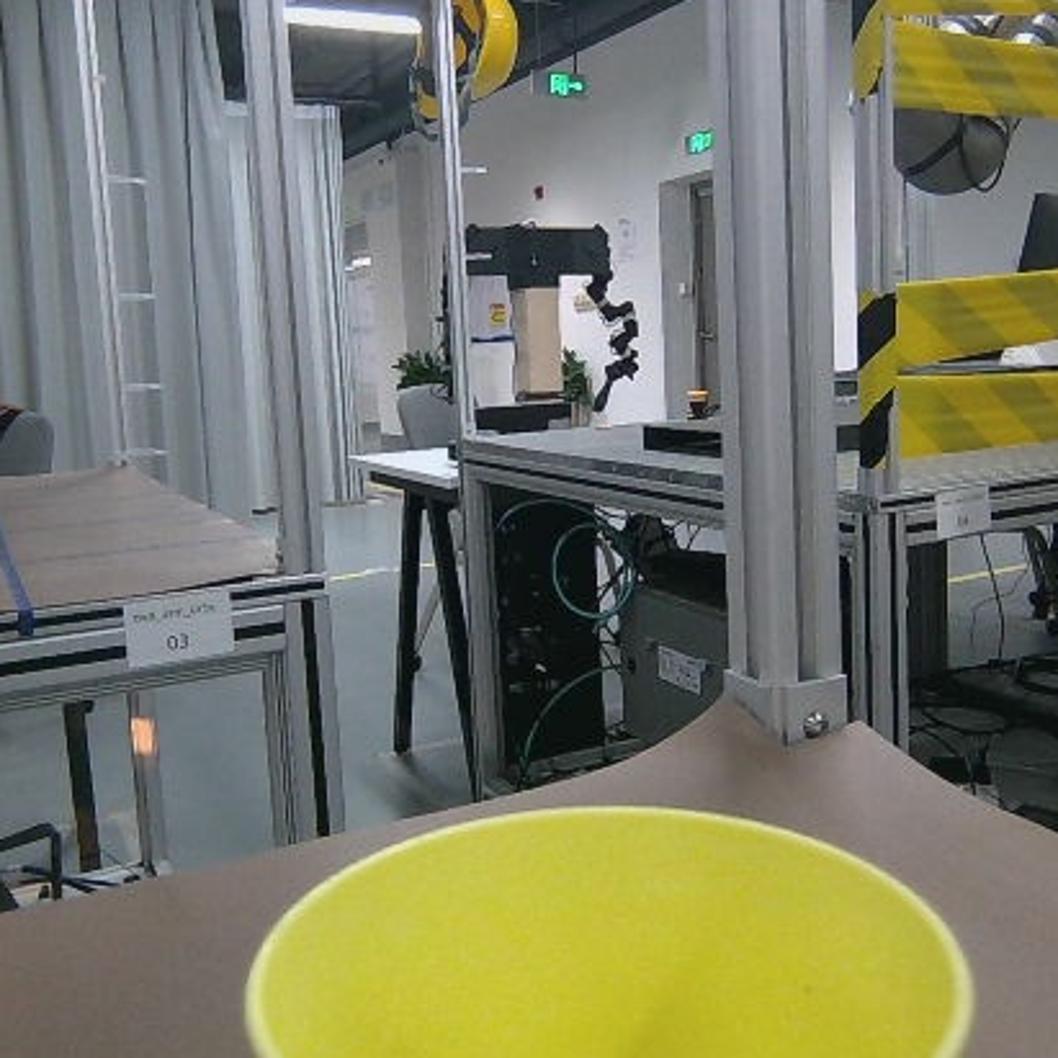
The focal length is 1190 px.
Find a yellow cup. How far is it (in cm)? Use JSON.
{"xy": [796, 946], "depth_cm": 17.6}
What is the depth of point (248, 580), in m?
0.993
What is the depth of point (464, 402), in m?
2.403
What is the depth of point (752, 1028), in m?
0.180
